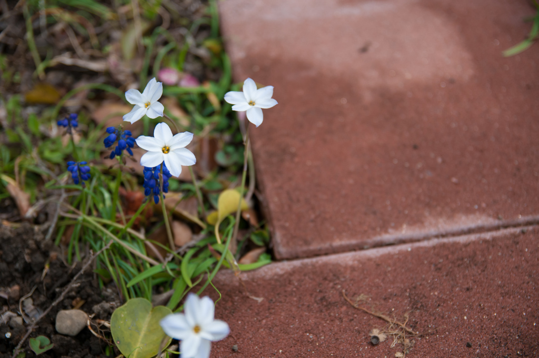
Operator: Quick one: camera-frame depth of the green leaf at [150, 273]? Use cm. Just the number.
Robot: 32.5
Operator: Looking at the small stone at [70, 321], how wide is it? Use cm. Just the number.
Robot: 2.0
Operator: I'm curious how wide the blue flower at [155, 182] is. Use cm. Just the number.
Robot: 1.4
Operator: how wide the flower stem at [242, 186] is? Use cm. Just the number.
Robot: 0.3
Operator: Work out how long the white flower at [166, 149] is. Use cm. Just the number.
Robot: 3.4
